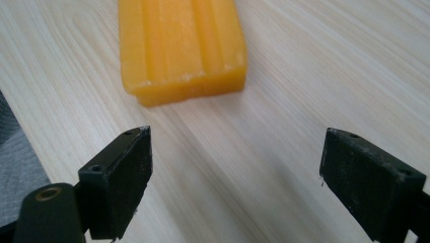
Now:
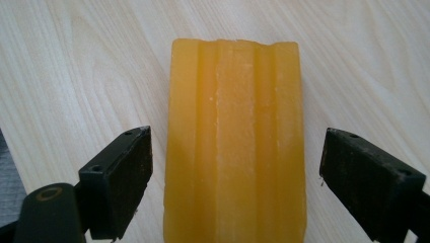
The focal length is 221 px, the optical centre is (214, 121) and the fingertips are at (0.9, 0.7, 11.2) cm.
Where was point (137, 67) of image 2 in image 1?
[98, 1]
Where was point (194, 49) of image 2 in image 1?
out of view
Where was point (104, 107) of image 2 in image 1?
[75, 35]
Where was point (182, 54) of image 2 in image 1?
out of view
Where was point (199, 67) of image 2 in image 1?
out of view
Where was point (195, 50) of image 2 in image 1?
out of view
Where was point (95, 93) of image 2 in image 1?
[66, 27]
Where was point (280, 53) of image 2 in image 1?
out of view
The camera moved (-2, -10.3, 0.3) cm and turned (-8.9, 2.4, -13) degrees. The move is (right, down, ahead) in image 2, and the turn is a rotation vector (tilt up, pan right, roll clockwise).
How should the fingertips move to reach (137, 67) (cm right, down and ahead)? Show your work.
Match in image 1: (98, 1)
Lens distortion: small
Corrected for the turn = (98, 1) rotated by (8.9, -2.4, 13) degrees = (110, -80)
Parallax in y = -80 - 67 = -147 px
Pixels from centre = -80 - 121 = -201 px
Depth = (focal length · move down - pixels from centre · move ahead) / parallax = (221 · (-10.3) - (-201) · 0.3) / (-147) = (-2276.3 - (-60.3)) / (-147) = -2216 / (-147) = 15.1 cm
Right of the camera = (x - centre x) · depth / focal length = (137 - 214) · 15.1 / 221 = -5.3 cm
Down from the camera = (y - centre y) · depth / focal length = (67 - 121) · 15.1 / 221 = -3.7 cm
From the fingertips = (right, down, depth) - fingertips = (-5.3, -3.7, 15.1) - (0.9, 0.7, 11.2) = (-6.2, -4.4, 3.9) cm
Between the fingers? no
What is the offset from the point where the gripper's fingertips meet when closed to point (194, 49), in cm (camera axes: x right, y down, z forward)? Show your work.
Match in image 1: out of view, so can't triangulate
Estimated depth ≈ 12.1 cm
Right of the camera = (x - centre x) · depth / focal length = (194 - 214) · 12.1 / 221 = -1.1 cm
Down from the camera = (y - centre y) · depth / focal length = (49 - 121) · 12.1 / 221 = -3.9 cm
From the fingertips = (right, down, depth) - fingertips = (-1.1, -3.9, 12.1) - (0.9, 0.7, 11.2) = (-2.0, -4.6, 0.9) cm
Between the fingers? no
